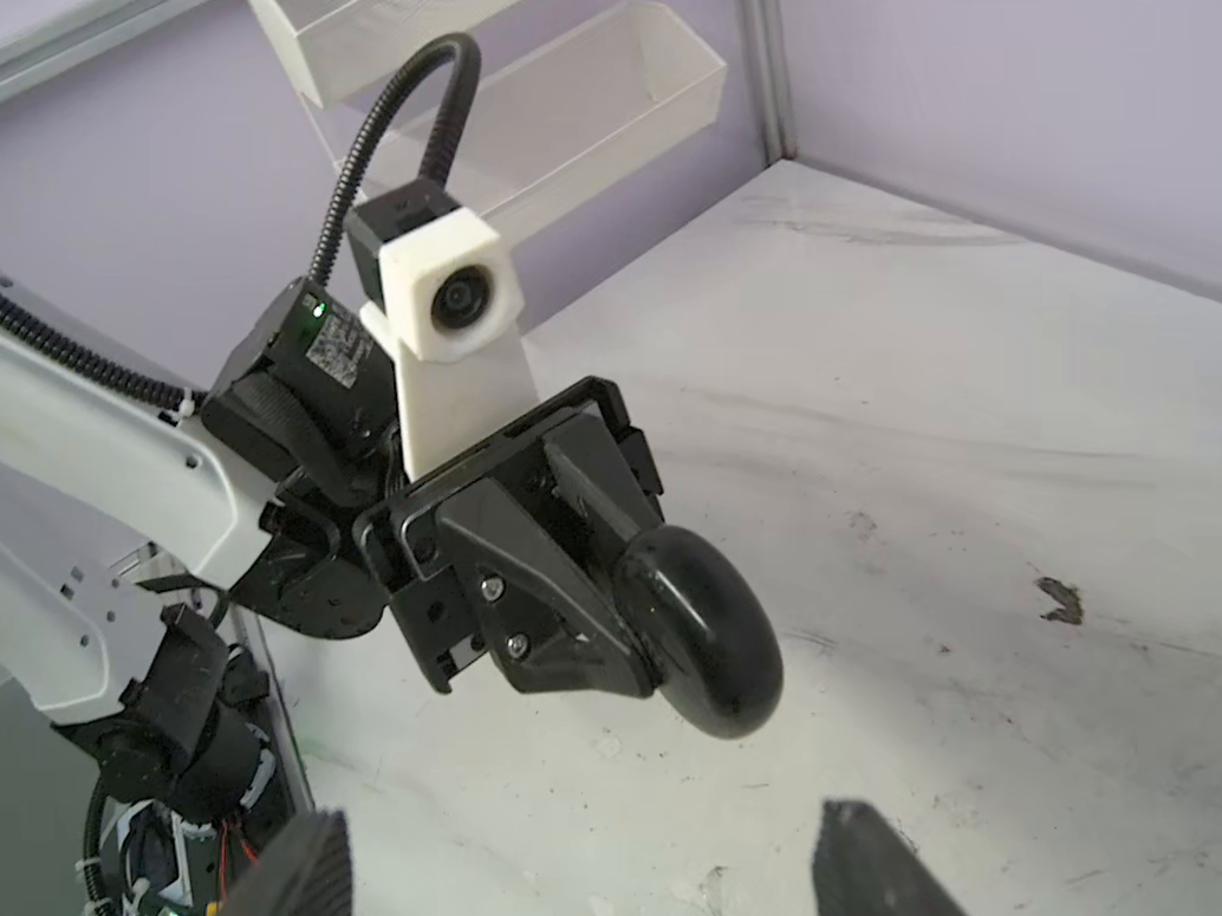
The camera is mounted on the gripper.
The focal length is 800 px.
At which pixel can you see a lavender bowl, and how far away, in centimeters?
I don't see a lavender bowl.
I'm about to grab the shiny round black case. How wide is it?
approximately 2.6 centimeters
